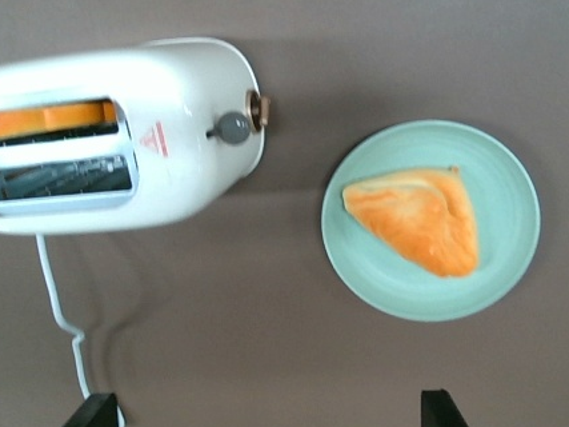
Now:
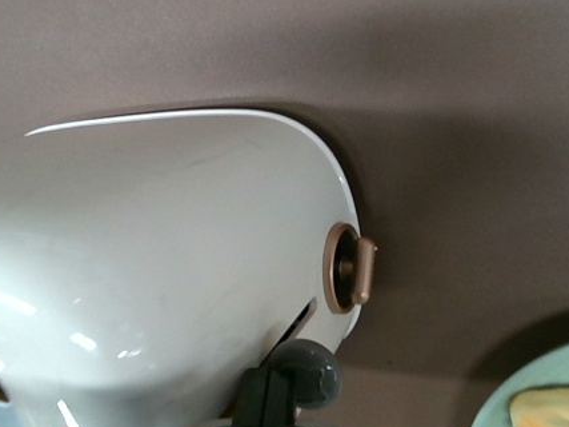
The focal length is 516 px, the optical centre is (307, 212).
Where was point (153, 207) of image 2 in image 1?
[179, 52]
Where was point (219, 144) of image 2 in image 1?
[194, 44]
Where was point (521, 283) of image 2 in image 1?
[342, 125]
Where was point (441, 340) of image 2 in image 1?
[306, 165]
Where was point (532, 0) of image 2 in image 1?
out of view
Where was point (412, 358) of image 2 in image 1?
[292, 180]
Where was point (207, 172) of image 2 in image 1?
[193, 49]
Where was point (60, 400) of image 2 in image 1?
[154, 111]
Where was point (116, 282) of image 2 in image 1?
[174, 68]
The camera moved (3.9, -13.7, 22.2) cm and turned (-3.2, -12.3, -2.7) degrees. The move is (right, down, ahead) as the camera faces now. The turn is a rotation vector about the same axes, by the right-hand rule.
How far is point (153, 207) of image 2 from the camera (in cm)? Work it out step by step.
Same point in image 1: (179, 52)
Lens distortion: small
With the camera's turn undone = (179, 52) rotated by (3.2, 12.3, 2.7) degrees = (299, 21)
Parallax in y = 21 - 207 = -186 px
Pixels from centre = 21 - 212 = -191 px
Depth = (focal length × move down - pixels from centre × move ahead) / parallax = (516 × (-13.7) - (-191) × 22.2) / (-186) = (-7069.2 - (-4240.2)) / (-186) = -2829 / (-186) = 15.2 cm
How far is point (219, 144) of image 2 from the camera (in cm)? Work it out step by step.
Same point in image 1: (194, 44)
Lens distortion: small
With the camera's turn undone = (194, 44) rotated by (3.2, 12.3, 2.7) degrees = (314, 13)
Parallax in y = 13 - 144 = -131 px
Pixels from centre = 13 - 212 = -199 px
Depth = (focal length × move down - pixels from centre × move ahead) / parallax = (516 × (-13.7) - (-199) × 22.2) / (-131) = (-7069.2 - (-4417.8)) / (-131) = -2651.4 / (-131) = 20.2 cm
